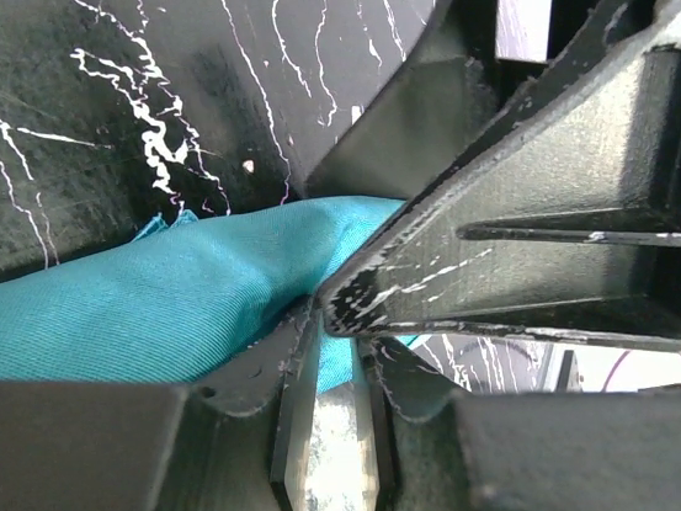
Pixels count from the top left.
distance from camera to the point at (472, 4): 17 cm
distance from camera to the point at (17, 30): 11 cm
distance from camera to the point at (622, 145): 9 cm
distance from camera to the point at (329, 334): 11 cm
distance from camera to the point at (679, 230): 9 cm
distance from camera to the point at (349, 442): 20 cm
